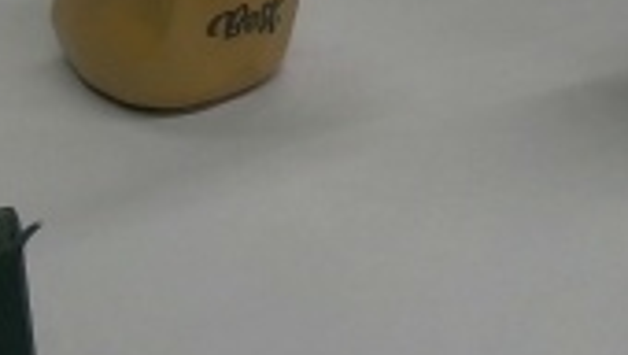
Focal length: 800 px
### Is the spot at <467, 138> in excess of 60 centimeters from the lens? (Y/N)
N

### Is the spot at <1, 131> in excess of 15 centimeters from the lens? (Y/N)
Y

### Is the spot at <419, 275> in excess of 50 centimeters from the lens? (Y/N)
N

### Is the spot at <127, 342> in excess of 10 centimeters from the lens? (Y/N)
Y

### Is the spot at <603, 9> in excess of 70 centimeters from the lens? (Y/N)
N

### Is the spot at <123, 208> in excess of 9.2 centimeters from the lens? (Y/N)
Y

